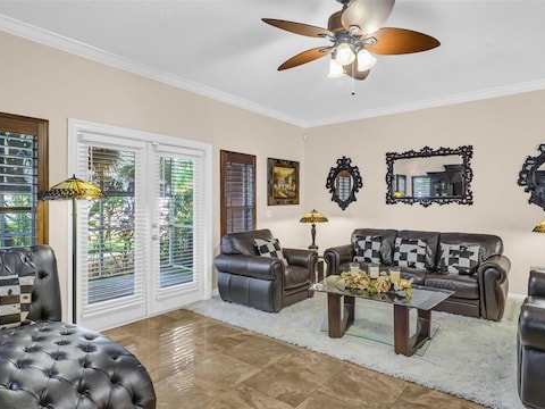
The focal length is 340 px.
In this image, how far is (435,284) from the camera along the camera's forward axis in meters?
3.99

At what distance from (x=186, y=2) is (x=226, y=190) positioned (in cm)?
268

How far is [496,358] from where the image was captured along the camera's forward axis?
282 centimetres

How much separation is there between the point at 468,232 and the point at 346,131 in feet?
8.40

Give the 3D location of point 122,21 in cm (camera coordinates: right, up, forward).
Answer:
(-129, 158, 300)

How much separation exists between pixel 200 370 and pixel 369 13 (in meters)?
2.85

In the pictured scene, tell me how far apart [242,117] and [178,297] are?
109 inches

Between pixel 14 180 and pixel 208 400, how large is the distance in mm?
2485

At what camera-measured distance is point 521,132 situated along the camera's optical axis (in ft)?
14.4

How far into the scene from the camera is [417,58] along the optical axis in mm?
3592

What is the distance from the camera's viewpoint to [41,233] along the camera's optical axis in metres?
3.22

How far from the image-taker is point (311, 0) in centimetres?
258

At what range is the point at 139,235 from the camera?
13.2ft

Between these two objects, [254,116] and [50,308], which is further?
[254,116]

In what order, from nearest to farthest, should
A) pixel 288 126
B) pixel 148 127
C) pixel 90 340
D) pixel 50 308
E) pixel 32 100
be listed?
1. pixel 90 340
2. pixel 50 308
3. pixel 32 100
4. pixel 148 127
5. pixel 288 126

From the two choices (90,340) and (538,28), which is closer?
(90,340)

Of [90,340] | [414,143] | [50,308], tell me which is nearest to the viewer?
[90,340]

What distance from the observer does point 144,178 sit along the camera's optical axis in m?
4.07

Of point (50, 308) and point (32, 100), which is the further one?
point (32, 100)

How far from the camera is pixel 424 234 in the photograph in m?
4.80

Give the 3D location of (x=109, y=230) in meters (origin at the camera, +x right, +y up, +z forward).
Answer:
(-1.76, -0.28, 3.78)

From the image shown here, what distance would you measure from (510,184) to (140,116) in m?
4.81

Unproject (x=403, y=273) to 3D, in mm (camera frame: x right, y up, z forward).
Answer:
(1682, -877, 4301)
